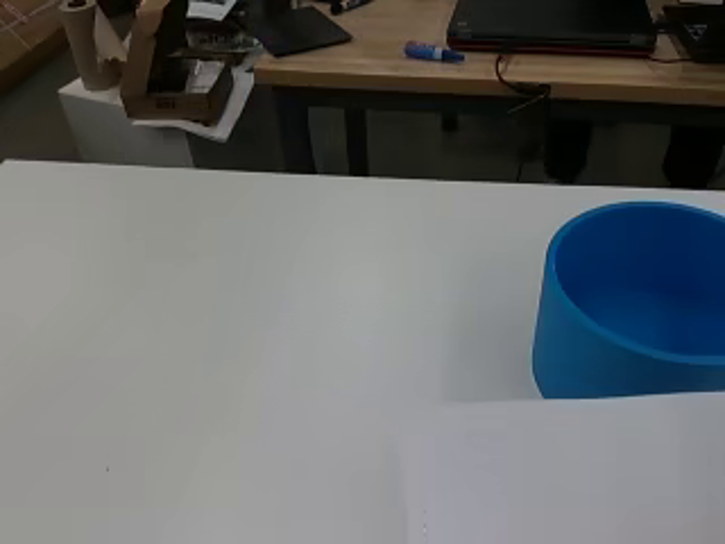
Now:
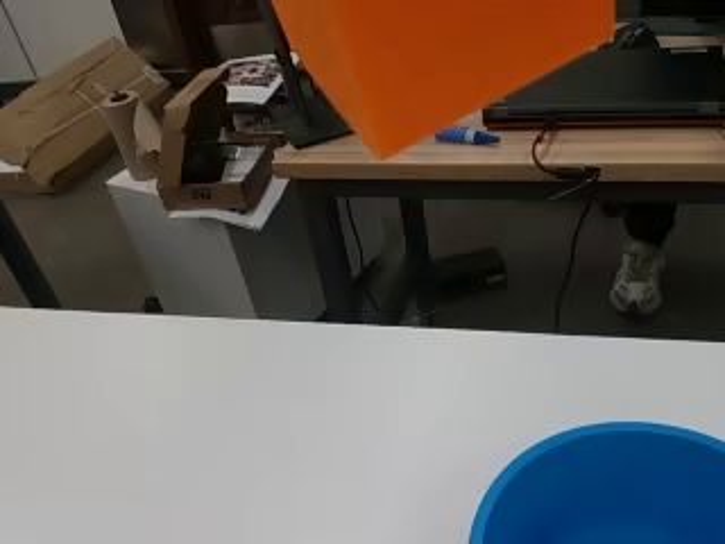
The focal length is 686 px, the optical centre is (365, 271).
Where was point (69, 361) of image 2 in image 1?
[134, 202]
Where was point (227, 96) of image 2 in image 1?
[188, 9]
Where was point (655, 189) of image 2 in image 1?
[594, 106]
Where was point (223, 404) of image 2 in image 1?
[287, 231]
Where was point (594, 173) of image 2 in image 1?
[546, 90]
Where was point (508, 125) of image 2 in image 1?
[470, 47]
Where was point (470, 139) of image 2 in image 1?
[438, 56]
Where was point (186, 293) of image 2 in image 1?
hidden
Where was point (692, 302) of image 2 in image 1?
hidden
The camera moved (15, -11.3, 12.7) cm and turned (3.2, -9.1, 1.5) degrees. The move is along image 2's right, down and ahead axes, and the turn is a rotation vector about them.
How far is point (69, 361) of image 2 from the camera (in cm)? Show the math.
Same point in image 1: (134, 202)
Lens distortion: small
Corrected for the turn = (134, 202) rotated by (-3.2, 9.1, -1.5) degrees = (250, 247)
Parallax in x = 250 - 69 = 181 px
Pixels from centre = 250 - 365 = -115 px
Depth = (focal length * move right - pixels from centre * move ahead) / parallax = (686 * 15 - (-115) * 12.7) / 181 = (10290 - (-1460.5)) / 181 = 11750.5 / 181 = 64.9 cm
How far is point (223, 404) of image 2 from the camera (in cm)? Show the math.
Same point in image 1: (287, 231)
Lens distortion: small
Corrected for the turn = (287, 231) rotated by (-3.2, 9.1, -1.5) degrees = (396, 270)
Parallax in x = 396 - 223 = 173 px
Pixels from centre = 396 - 365 = 31 px
Depth = (focal length * move right - pixels from centre * move ahead) / parallax = (686 * 15 - 31 * 12.7) / 173 = (10290 - 393.7) / 173 = 9896.3 / 173 = 57.2 cm
